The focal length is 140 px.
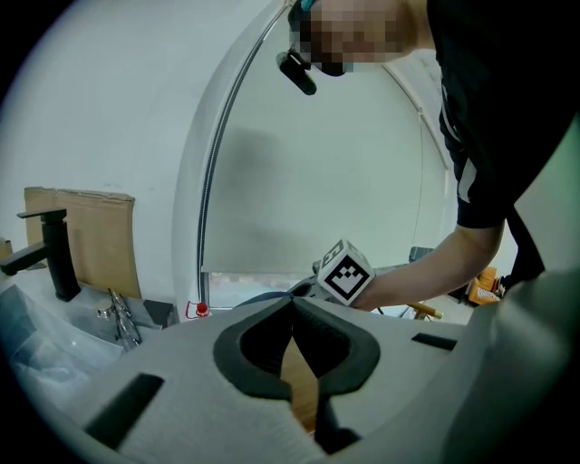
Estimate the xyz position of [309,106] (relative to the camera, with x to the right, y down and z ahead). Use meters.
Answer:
(0.085, -0.574, 0.490)

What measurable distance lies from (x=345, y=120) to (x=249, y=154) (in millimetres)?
557

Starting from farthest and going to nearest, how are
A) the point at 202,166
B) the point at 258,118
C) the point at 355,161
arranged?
the point at 355,161, the point at 258,118, the point at 202,166

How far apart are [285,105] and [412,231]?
1.488 meters

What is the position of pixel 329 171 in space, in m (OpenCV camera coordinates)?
(0.177, -0.278, 0.585)

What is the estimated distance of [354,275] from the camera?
18.3 cm

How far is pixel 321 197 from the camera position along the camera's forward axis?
58.9 cm

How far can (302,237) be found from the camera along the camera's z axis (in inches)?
23.03

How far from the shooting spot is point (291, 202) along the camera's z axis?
1.766 ft

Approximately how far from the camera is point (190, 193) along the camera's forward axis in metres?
0.308

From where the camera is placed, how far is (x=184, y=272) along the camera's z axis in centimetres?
31.0

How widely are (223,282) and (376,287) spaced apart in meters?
0.951

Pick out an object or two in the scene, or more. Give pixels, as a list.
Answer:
- black tap (53,254)

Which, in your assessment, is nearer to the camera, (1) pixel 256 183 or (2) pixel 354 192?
(1) pixel 256 183

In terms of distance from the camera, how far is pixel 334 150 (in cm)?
57.8

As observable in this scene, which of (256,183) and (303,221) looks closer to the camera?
(256,183)

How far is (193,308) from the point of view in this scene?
333 mm

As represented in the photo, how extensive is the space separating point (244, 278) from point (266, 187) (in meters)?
0.735
